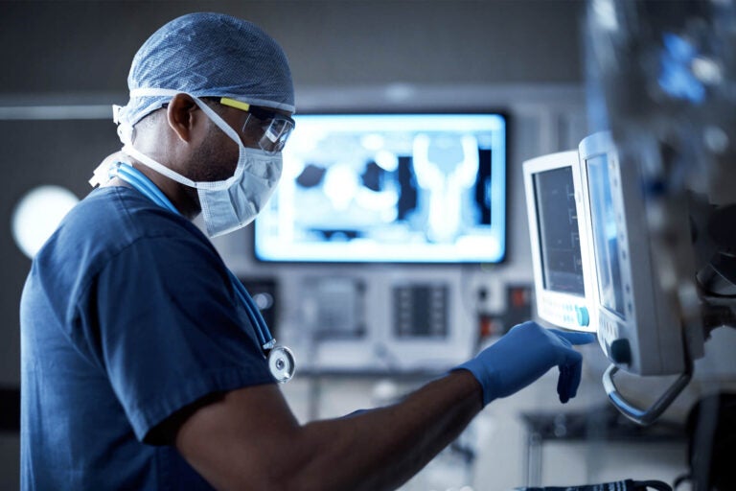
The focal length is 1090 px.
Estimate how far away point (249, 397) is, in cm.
123.3
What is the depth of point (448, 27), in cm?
302.6
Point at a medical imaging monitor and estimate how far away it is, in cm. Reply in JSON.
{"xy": [390, 191], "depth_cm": 317.3}
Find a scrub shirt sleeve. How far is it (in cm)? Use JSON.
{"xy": [172, 330], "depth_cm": 123.7}
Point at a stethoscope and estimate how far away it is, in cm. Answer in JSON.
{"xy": [252, 310], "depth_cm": 150.3}
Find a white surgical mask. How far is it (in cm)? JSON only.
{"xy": [229, 191], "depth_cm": 155.0}
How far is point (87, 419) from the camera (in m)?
1.322
